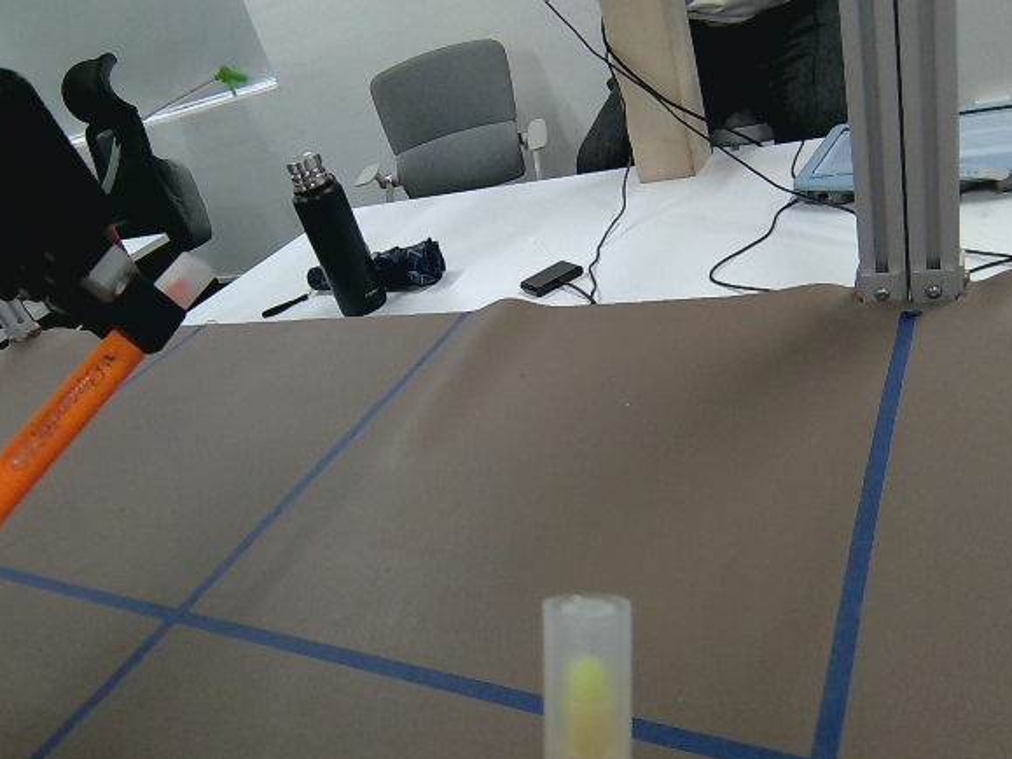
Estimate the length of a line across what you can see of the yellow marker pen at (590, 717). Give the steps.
Real span ≈ 1.6 cm
Edges: (544, 717), (630, 717)
Span in pixels = 630 - 544 = 86 px
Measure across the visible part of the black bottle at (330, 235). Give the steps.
Real span ≈ 6.8 cm
Edges: (311, 244), (356, 224)
Span in pixels = √((356 - 311)² + (244 - 224)²) = 49 px
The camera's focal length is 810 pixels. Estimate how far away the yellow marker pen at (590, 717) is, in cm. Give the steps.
Distance = focal length × real span / span in pixels = 810 × 1.6 / 86 = 15.1 cm
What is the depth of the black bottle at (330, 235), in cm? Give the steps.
Distance = focal length × real span / span in pixels = 810 × 6.8 / 49 = 112.4 cm
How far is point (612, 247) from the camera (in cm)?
110.6
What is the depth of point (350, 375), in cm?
74.9
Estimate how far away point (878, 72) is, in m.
0.494
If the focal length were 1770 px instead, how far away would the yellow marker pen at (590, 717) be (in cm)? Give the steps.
Distance = focal length × real span / span in pixels = 1770 × 1.6 / 86 = 32.9 cm
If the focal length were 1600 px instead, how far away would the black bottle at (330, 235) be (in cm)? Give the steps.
Distance = focal length × real span / span in pixels = 1600 × 6.8 / 49 = 222.0 cm
